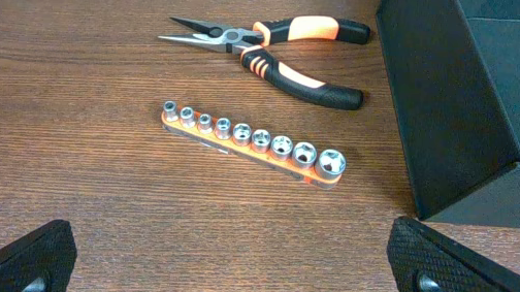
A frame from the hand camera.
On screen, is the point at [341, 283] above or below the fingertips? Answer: Below
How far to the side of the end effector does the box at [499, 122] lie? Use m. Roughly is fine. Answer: Right by 0.11 m
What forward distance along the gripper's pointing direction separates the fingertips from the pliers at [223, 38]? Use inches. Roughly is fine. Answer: 8 in
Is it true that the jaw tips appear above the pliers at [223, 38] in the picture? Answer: Nope
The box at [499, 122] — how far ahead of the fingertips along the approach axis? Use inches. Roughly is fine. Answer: 2 in
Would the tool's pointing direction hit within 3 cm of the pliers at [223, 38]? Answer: Yep
